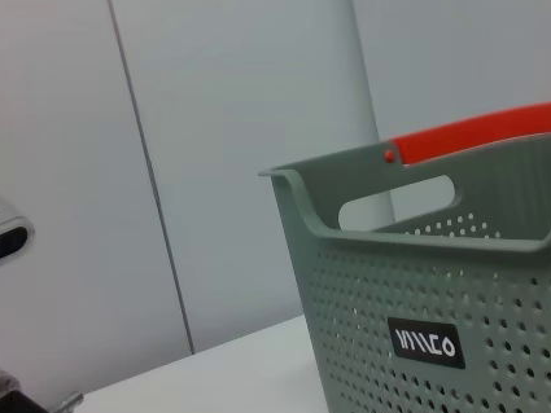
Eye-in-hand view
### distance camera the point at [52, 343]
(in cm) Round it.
83 cm

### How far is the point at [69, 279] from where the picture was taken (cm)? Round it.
84 cm

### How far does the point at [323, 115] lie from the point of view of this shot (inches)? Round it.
37 in

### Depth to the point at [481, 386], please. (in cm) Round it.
36 cm

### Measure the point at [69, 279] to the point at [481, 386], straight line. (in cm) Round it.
57 cm

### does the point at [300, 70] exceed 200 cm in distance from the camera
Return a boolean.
false

